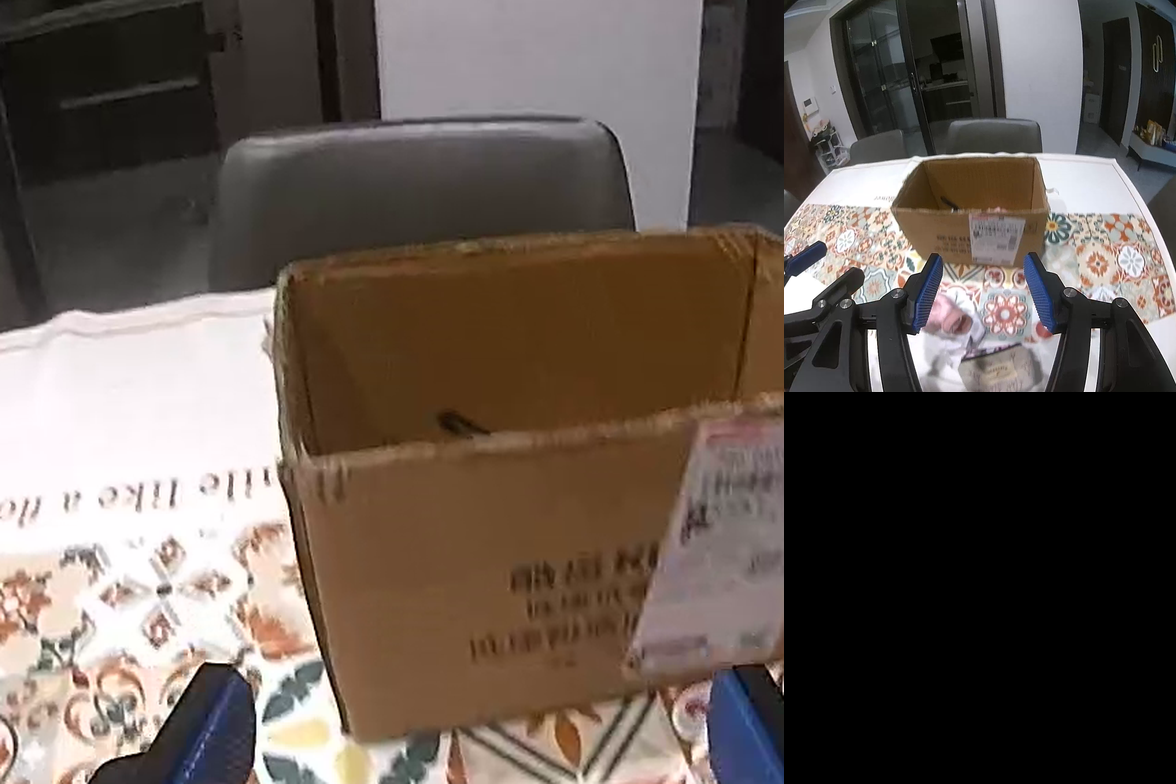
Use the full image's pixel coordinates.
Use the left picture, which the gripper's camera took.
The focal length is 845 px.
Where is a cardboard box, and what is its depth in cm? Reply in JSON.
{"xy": [601, 477], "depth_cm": 26.7}
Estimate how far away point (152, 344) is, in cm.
61.6
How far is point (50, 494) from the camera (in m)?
0.475
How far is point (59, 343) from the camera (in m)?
0.627
